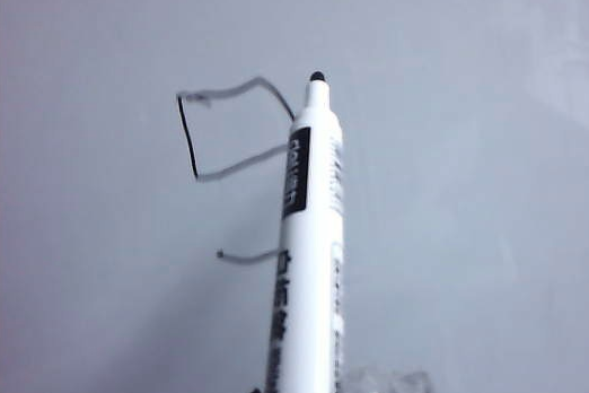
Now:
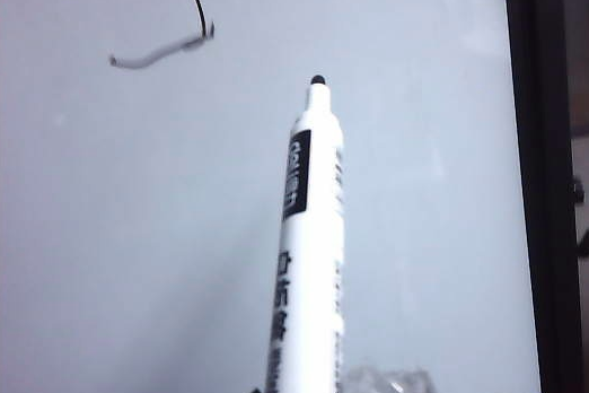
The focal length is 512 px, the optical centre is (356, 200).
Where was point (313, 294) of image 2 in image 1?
moved
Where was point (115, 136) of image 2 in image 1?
[214, 329]
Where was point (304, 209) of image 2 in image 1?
moved
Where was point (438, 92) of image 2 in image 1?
[582, 326]
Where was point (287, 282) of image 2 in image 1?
on the gripper
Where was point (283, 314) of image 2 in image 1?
on the gripper
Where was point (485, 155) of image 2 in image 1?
out of view
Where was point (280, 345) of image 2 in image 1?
on the gripper
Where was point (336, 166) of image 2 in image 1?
moved
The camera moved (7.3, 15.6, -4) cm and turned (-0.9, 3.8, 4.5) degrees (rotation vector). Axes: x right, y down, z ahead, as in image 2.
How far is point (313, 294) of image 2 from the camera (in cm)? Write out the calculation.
In image 1: it moved, so can't triangulate
Depth: about 10.4 cm
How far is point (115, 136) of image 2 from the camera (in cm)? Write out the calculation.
In image 1: (214, 329)
Lens distortion: small
Corrected for the turn = (214, 329) rotated by (0.9, -3.8, -4.5) degrees = (188, 335)
Parallax in y = 335 - 136 = 199 px
Pixels from centre = 335 - 200 = 135 px
Depth = (focal length * move down - pixels from centre * move ahead) / parallax = (512 * 15.6 - 135 * (-4)) / 199 = (7987.2 - (-540)) / 199 = 8527.2 / 199 = 42.9 cm
